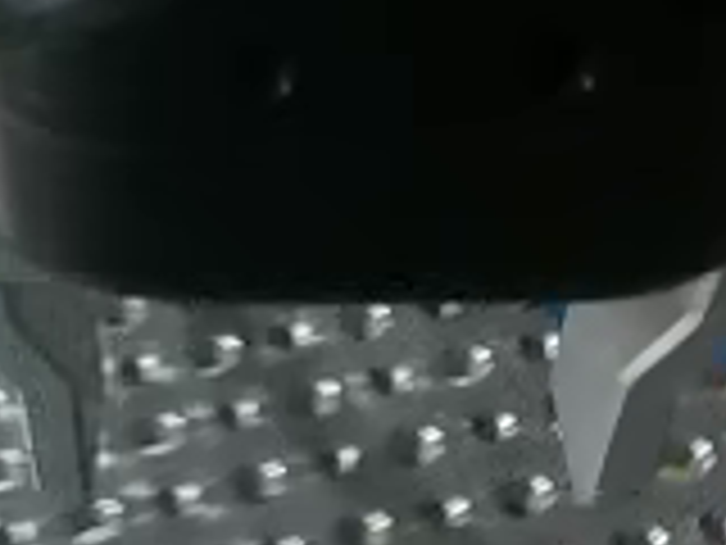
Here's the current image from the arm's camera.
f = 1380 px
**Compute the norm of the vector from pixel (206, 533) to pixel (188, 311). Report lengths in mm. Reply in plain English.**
About 46 mm apart.

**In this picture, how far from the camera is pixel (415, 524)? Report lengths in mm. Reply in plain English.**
227 mm or so.

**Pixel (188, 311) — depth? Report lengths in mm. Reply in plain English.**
Somewhere near 253 mm.

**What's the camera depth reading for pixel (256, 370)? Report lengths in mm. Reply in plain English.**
Looks like 245 mm.

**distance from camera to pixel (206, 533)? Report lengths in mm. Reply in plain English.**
Its depth is about 225 mm.

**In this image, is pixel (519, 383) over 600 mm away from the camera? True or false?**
false

